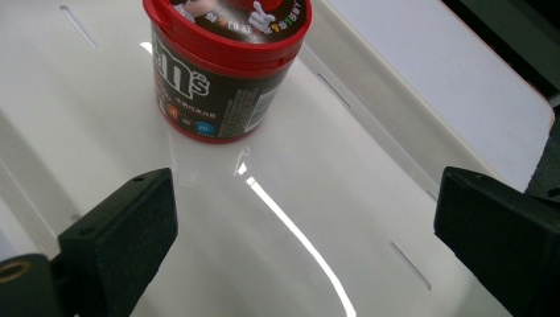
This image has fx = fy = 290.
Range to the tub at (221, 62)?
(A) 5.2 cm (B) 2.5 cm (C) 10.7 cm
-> C
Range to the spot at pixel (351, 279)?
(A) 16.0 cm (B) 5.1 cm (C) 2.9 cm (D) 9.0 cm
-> A
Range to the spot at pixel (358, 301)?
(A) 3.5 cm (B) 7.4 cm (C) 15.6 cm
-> C
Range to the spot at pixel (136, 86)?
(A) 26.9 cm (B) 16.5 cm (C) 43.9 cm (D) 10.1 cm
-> B
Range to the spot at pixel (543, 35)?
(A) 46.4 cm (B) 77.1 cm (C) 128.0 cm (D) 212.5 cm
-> C
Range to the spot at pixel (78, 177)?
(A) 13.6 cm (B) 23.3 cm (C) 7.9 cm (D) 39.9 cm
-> A
